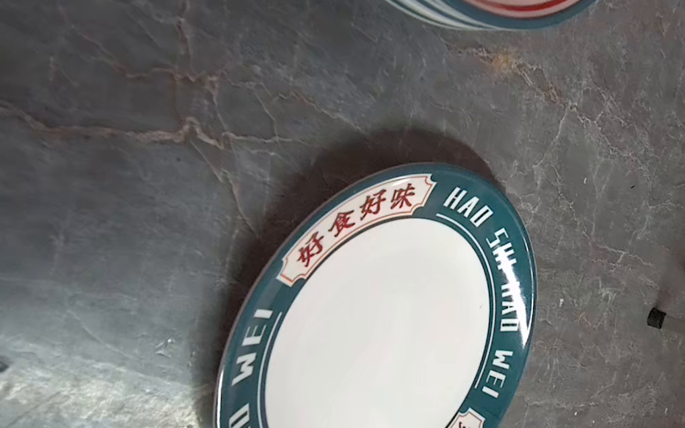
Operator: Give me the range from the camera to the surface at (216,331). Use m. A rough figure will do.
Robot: About 0.18 meters
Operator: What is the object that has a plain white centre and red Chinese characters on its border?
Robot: It is a plate.
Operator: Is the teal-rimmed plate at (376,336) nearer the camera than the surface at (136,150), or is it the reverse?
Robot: The surface at (136,150)
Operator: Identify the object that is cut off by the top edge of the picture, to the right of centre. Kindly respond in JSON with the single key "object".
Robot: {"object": "round piece of dishware with blue, white and red bands"}
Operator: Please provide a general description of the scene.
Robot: A white plate with a teal rim, decorated with Chinese characters and Latin lettering, rests on a grey surface with pale, vein-like markings. Part of another round item with coloured bands is visible at the top, and a small black object lies near the right edge.
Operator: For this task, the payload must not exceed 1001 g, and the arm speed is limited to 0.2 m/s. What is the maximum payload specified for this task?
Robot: 1001 g
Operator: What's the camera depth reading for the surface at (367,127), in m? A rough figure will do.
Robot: About 0.20 meters
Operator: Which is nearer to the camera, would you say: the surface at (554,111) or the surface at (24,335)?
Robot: The surface at (24,335)
